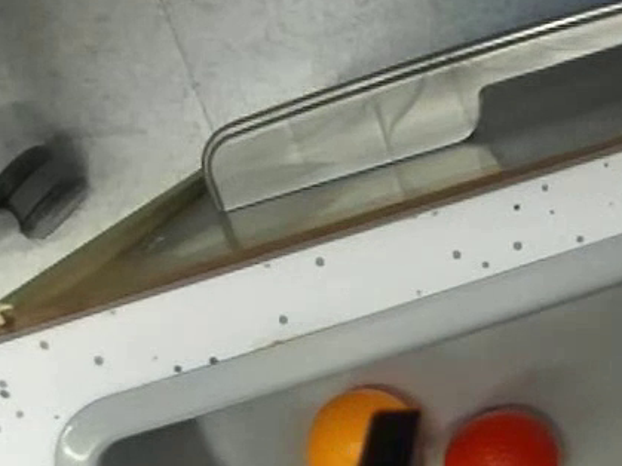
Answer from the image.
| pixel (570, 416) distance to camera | 40.0 cm |
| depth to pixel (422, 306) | 34.7 cm |
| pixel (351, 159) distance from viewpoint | 46.8 cm |
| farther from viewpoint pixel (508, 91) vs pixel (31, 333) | pixel (508, 91) |
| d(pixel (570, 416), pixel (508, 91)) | 13.9 cm |
